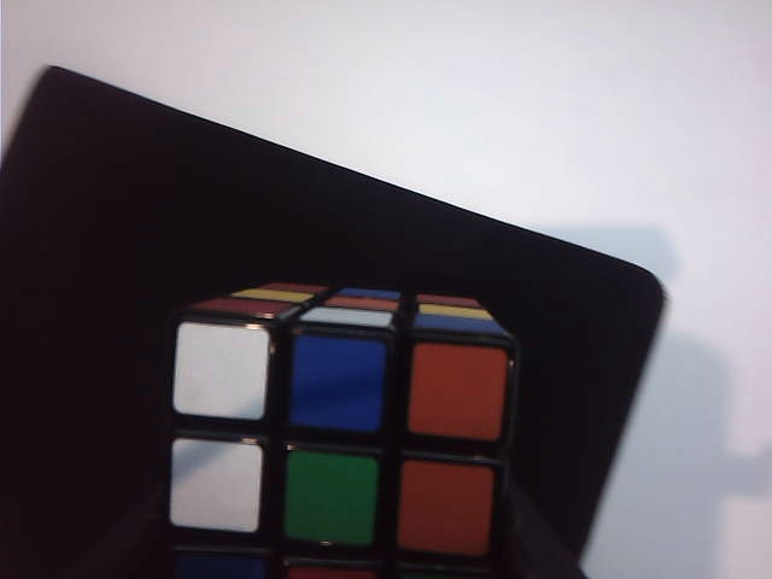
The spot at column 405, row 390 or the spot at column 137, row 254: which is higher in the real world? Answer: The spot at column 405, row 390
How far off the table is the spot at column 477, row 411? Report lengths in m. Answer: 0.163 m
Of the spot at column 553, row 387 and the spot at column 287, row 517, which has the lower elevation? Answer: The spot at column 553, row 387
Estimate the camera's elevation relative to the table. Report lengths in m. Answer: 0.261 m
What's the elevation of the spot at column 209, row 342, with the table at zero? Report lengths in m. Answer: 0.177 m
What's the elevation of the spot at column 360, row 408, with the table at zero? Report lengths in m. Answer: 0.170 m
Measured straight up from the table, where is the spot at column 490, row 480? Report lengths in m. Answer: 0.159 m
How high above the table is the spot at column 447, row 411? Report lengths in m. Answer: 0.165 m
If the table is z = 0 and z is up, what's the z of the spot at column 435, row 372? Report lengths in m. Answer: 0.167 m
